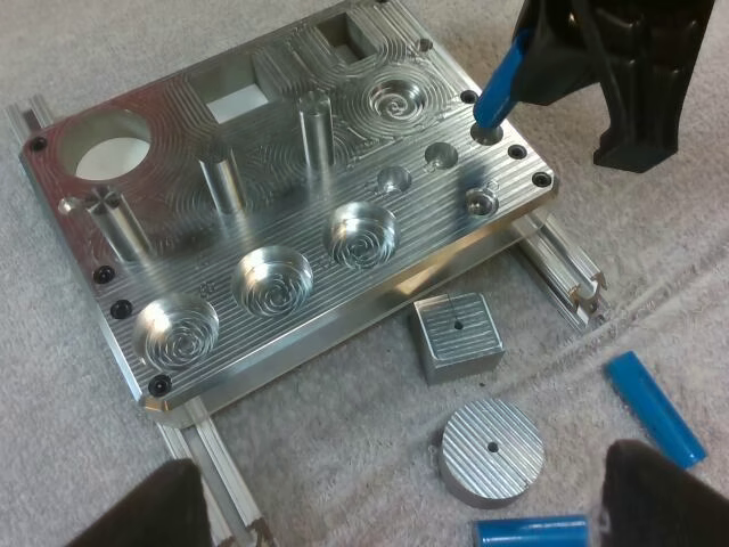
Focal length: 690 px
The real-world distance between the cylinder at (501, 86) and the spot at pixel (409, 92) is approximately 82mm.
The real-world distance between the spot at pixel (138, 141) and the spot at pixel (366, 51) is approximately 147mm.
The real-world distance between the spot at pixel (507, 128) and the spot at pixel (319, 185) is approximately 112mm.
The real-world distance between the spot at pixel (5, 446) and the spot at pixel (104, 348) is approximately 69mm.
